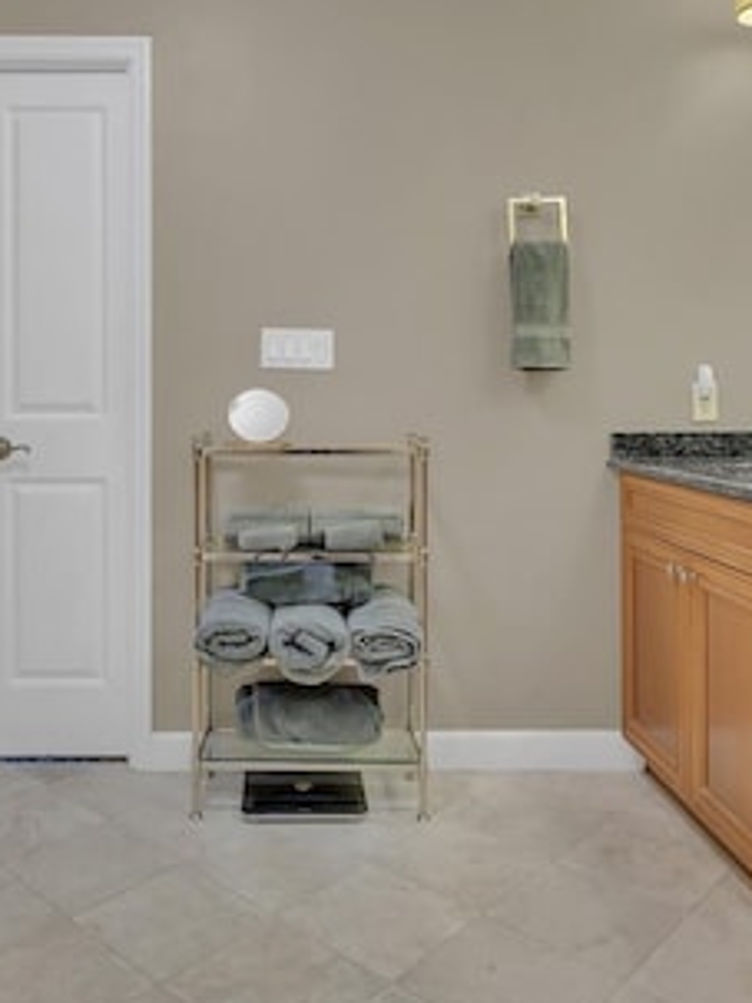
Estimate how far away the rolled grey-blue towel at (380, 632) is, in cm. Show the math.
Opposite edges: (383, 590), (383, 675)
Real size ≈ 21.8 cm
Size in the image = 675 - 590 = 85 px
Focal length ≈ 890 px
Depth = focal length · real size / size in the image = 890 · 21.8 / 85 = 228.3 cm
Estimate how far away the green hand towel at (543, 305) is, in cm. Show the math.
Opposite edges: (539, 238), (539, 372)
Real size ≈ 38.0 cm
Size in the image = 372 - 238 = 134 px
Depth = focal length · real size / size in the image = 890 · 38.0 / 134 = 252.4 cm
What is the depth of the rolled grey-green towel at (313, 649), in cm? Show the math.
Opposite edges: (268, 644), (348, 644)
Real size ≈ 20.1 cm
Size in the image = 348 - 268 = 80 px
Depth = focal length · real size / size in the image = 890 · 20.1 / 80 = 223.6 cm
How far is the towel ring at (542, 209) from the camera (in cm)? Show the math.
Opposite edges: (505, 218), (569, 218)
Real size ≈ 18.7 cm
Size in the image = 569 - 505 = 64 px
Depth = focal length · real size / size in the image = 890 · 18.7 / 64 = 260.0 cm
